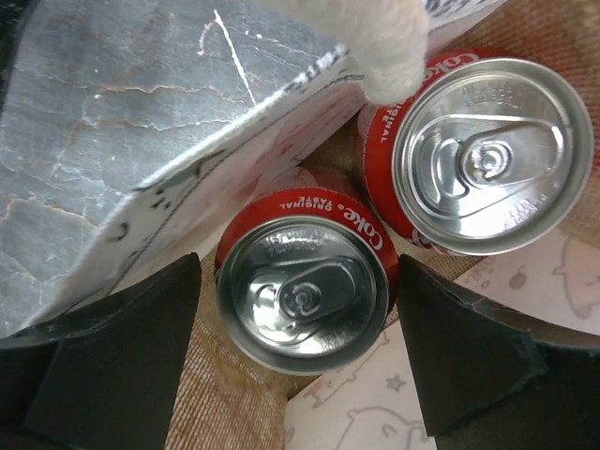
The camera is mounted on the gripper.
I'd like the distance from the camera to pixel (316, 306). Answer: Roughly 11.4 centimeters from the viewpoint.
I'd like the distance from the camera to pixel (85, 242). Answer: Roughly 24.0 centimeters from the viewpoint.
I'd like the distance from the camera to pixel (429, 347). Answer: Roughly 11.1 centimeters from the viewpoint.
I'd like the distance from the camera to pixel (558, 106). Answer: Roughly 9.5 centimeters from the viewpoint.
